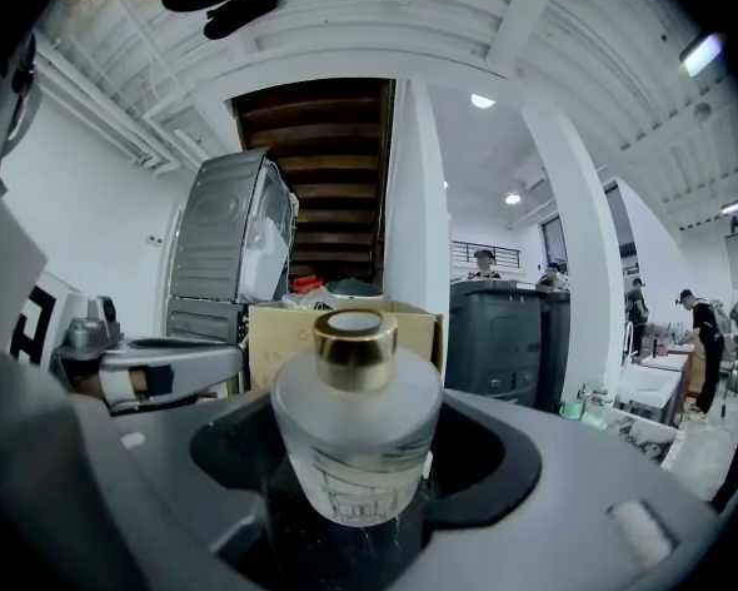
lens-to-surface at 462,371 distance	82.9 cm.
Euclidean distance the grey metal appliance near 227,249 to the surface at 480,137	505.7 cm.
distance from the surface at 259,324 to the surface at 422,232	69.8 cm.
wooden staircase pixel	314,170
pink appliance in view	Nope.
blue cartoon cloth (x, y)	No blue cartoon cloth in this image.
